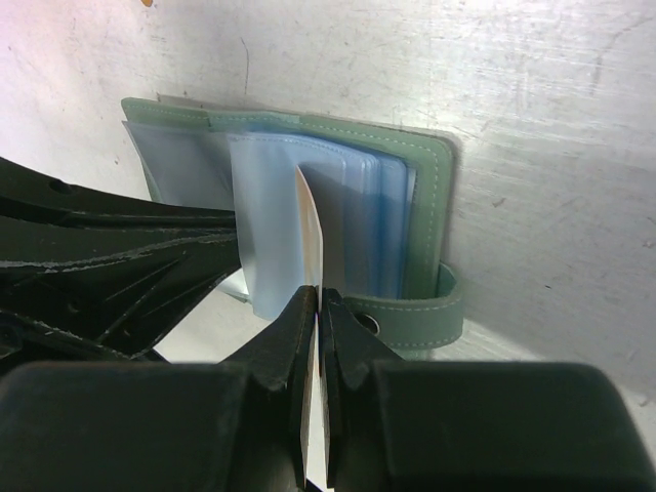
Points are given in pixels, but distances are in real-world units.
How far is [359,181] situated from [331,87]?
32 millimetres

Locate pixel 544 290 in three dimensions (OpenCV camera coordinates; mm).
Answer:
(65, 14, 119)

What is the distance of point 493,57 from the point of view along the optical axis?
0.327 ft

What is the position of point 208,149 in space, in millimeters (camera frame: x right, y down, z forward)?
(-54, -44, 186)

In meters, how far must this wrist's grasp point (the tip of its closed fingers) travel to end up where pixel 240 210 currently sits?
0.051

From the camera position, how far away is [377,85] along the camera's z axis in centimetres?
12.3

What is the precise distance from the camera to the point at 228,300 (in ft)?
0.830

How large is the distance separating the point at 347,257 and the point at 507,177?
0.216 feet

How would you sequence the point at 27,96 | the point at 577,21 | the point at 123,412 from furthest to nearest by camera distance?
the point at 27,96, the point at 577,21, the point at 123,412

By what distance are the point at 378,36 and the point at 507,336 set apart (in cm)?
10.4

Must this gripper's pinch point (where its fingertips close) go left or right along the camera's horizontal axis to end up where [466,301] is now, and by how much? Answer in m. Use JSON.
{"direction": "right", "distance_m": 0.052}

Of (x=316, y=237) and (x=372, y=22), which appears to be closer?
(x=372, y=22)

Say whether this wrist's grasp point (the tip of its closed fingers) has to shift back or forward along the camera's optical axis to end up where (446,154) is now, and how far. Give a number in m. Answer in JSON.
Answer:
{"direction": "back", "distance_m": 0.031}

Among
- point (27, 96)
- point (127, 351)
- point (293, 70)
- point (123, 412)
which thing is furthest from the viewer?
point (27, 96)

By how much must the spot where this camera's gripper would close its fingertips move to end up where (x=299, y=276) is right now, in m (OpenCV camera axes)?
(-0.009, -0.004, 0.033)

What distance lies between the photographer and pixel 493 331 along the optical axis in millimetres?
137

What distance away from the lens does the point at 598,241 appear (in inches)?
4.09

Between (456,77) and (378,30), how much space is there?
0.088 feet

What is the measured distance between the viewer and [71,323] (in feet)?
0.480

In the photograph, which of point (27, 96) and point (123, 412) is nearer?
point (123, 412)

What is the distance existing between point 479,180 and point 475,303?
0.145 ft

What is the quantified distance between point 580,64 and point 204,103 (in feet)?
0.471

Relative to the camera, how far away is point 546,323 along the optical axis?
0.123m

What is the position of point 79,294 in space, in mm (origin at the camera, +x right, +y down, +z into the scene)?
(-94, 19, 152)

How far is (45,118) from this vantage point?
30.3cm

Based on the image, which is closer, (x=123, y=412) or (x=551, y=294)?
(x=123, y=412)

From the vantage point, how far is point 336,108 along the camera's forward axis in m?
0.136
